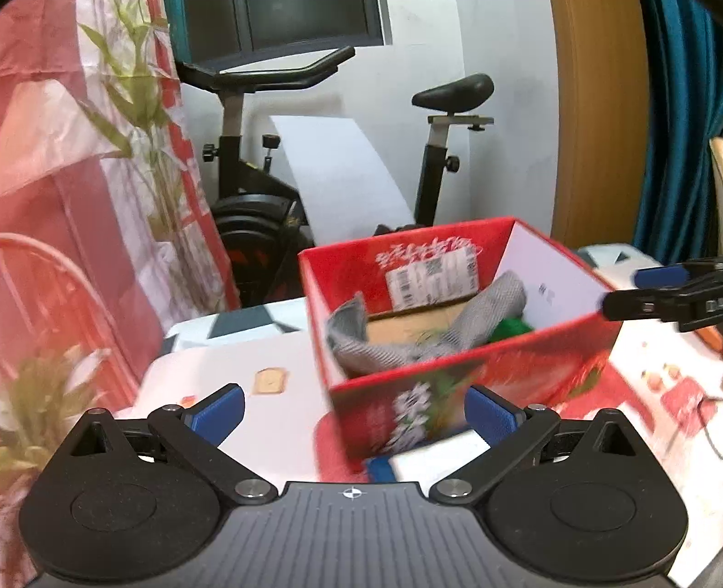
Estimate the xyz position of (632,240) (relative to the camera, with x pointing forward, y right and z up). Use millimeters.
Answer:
(822, 857, 178)

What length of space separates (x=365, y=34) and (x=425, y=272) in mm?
1153

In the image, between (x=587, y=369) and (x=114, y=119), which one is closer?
(x=587, y=369)

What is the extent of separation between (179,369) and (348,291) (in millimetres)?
273

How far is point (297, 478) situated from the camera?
11.77 inches

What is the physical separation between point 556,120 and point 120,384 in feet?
3.407

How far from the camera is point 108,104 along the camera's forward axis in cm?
35.8

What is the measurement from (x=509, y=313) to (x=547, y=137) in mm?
646

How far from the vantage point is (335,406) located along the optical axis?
23.9 centimetres

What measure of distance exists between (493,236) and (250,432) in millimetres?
410

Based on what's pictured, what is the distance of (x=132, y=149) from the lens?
1.460 feet

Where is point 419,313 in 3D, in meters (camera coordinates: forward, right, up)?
(0.495, 0.084, -0.027)

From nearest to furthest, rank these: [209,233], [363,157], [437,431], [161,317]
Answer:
1. [437,431]
2. [161,317]
3. [209,233]
4. [363,157]

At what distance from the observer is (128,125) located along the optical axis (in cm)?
42.6

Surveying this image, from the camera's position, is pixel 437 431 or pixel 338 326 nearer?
pixel 437 431

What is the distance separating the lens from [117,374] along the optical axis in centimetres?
36.1

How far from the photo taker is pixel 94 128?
330mm

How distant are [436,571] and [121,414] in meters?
0.462

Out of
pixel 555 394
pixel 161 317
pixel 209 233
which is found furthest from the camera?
pixel 209 233

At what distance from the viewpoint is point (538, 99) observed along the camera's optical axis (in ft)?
2.382

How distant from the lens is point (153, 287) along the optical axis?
501mm

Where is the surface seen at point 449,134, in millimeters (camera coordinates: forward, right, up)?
(1192, 339, 614)
